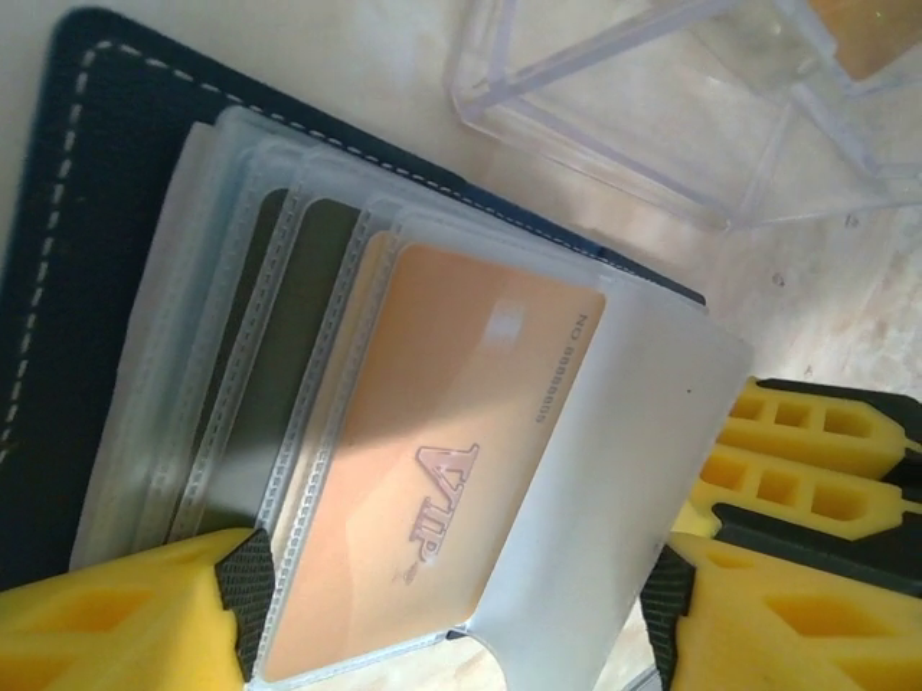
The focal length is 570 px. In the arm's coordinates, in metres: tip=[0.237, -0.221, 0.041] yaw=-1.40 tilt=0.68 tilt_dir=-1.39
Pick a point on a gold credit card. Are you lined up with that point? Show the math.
Gold credit card: pixel (447, 432)
Where the gripper would land if lowered vertically: (410, 513)
Gap right in the picture ≈ 0.008 m
Gap up in the picture ≈ 0.015 m
Picture right, in the arm's axes = (cos(yaw), sin(yaw)) = (cos(-1.40), sin(-1.40)) = (0.170, -0.985)
Picture up, in the arm's axes = (-sin(yaw), cos(yaw)) = (0.985, 0.170)
Move = gap right × picture right + gap up × picture up = 0.008 × (0.170, -0.985) + 0.015 × (0.985, 0.170) = (0.016, -0.005) m
New position = tip + move = (0.237, -0.221) + (0.016, -0.005) = (0.253, -0.226) m
Distance to move = √(0.016² + (-0.005)²) = 0.017 m
Lined up (within 0.02 m)? 0.017 < 0.02, so yes
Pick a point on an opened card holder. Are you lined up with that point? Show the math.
Opened card holder: pixel (85, 288)
Where the gripper would land if lowered vertically: (410, 513)
Gap right in the picture ≈ -0.038 m
Gap up in the picture ≈ 0.048 m
Picture right, in the arm's axes = (cos(yaw), sin(yaw)) = (cos(-1.40), sin(-1.40)) = (0.170, -0.985)
Picture up, in the arm's axes = (-sin(yaw), cos(yaw)) = (0.985, 0.170)
Move = gap right × picture right + gap up × picture up = -0.038 × (0.170, -0.985) + 0.048 × (0.985, 0.170) = (0.041, 0.046) m
New position = tip + move = (0.237, -0.221) + (0.041, 0.046) = (0.278, -0.175) m
Distance to move = √(0.041² + 0.046²) = 0.062 m
Lined up (within 0.02 m)? 0.062 ≥ 0.02, so no
